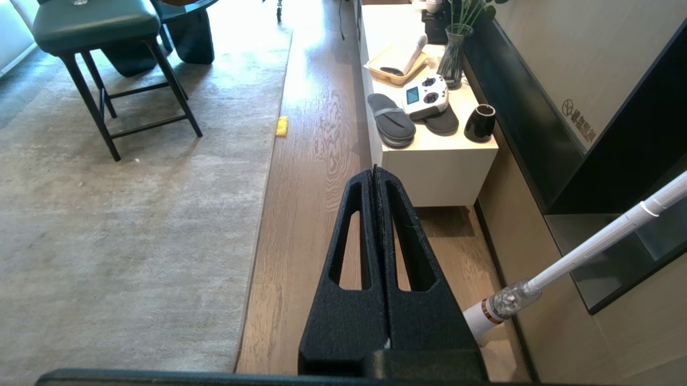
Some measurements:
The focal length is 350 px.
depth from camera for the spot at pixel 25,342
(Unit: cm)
~112.1cm
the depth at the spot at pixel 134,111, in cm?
~192.2cm
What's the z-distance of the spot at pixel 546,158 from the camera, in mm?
~997mm
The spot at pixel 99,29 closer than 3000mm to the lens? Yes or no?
yes
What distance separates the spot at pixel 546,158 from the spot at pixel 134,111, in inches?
~79.7in
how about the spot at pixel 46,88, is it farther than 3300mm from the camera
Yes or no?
no
